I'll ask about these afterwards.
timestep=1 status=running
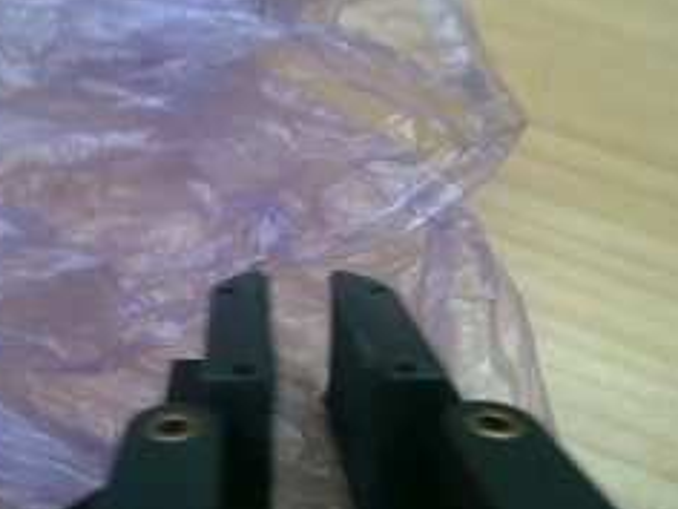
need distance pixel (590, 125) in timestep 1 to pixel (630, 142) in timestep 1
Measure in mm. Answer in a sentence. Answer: Pixel (590, 125) in timestep 1 and pixel (630, 142) in timestep 1 sit about 10 mm from each other.
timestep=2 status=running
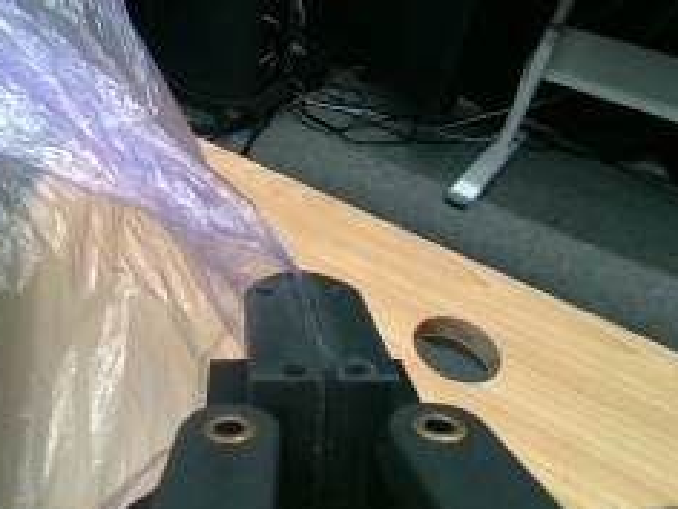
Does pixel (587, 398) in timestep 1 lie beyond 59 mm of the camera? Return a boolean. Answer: True
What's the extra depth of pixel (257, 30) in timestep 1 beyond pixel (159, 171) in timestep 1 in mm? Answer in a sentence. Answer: The distance from the camera to pixel (257, 30) in timestep 1 minus the distance to pixel (159, 171) in timestep 1 comes out to 37 mm.
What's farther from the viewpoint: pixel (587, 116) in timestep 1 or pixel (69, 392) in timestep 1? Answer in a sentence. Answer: Given pixel (587, 116) in timestep 1 and pixel (69, 392) in timestep 1, the farther one from the lens is pixel (587, 116) in timestep 1.
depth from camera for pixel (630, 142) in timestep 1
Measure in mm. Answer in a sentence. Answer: From the lens, pixel (630, 142) in timestep 1 is about 163 mm away.
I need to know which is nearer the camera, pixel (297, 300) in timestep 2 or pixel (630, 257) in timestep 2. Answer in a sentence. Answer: Comparing pixel (297, 300) in timestep 2 and pixel (630, 257) in timestep 2, the smaller distance from the camera belongs to pixel (297, 300) in timestep 2.
